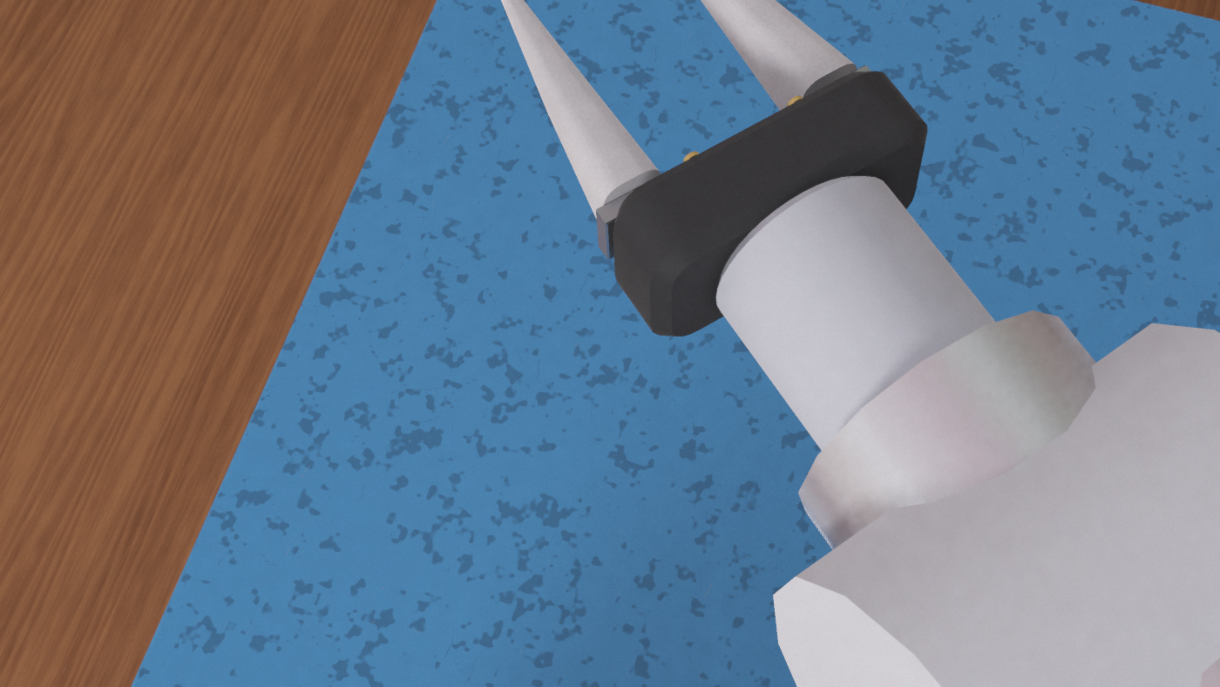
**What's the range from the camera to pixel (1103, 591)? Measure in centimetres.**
44.9 cm

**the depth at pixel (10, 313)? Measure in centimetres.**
171.8 cm

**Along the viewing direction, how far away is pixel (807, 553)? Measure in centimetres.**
84.7 cm

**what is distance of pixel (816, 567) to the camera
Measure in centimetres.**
48.0 cm

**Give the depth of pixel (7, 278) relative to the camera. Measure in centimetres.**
173.4 cm

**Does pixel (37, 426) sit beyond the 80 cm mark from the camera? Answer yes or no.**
yes

